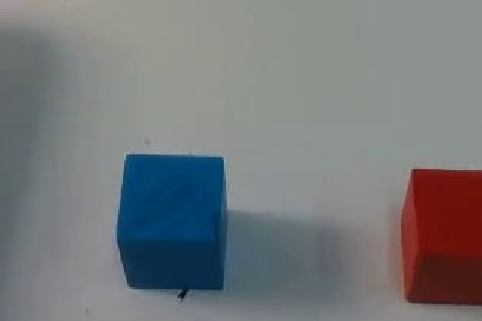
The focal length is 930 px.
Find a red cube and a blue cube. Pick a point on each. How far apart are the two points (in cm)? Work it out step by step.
Red cube: at (462, 235), depth ~ 41.9 cm
Blue cube: at (174, 223), depth ~ 42.1 cm
Difference in the image plane ~ 12.9 cm
Depth difference = 42.1 - 41.9 = 0.2 cm
Distance = sqrt(difference in the image plane**2 + depth difference**2) = sqrt(12.9**2 + 0.2**2) = 12.9 cm
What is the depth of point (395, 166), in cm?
50.1
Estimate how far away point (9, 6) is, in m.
0.57
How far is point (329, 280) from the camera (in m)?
0.46
